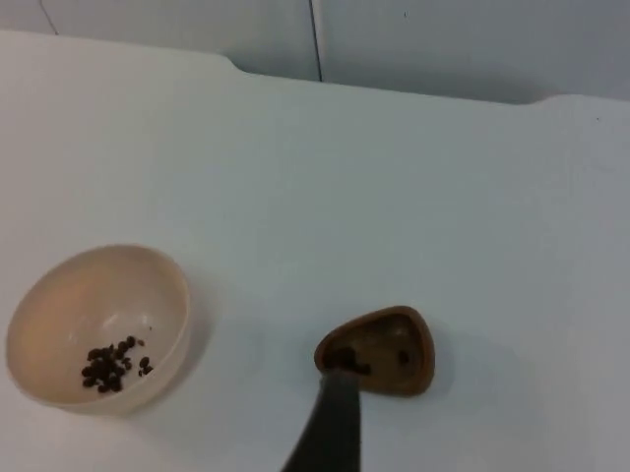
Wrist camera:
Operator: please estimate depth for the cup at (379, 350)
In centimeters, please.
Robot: Around 49.2 cm
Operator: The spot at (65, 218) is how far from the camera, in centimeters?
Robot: Around 63.4 cm
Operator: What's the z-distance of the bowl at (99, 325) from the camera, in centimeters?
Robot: Around 53.5 cm
